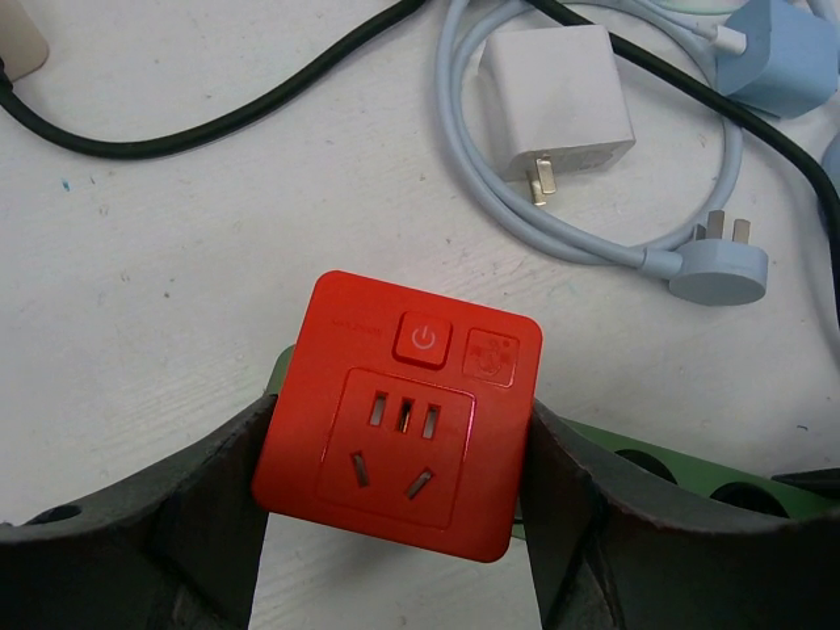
Suppose you list the objects from nearest to farthest relative to the camera. Is the red plug near (410, 393) listed earlier than the three-pin plug near (719, 273)?
Yes.
Suppose the white charger and the red plug near (410, 393) swapped positions. From the camera's view, which side of the red plug near (410, 393) would the white charger sit on, left or right?
Left.
If this photo were rotated a full 360 degrees, would the white charger end up to the left or right of the three-pin plug near (719, 273)?
Left.
If the red plug near (410, 393) were pushed straight toward the three-pin plug near (719, 273), which way would it move from the camera's view, left or right?
Right.
If the photo were flipped horizontally, which side would the blue adapter be on, right or left?
Left.
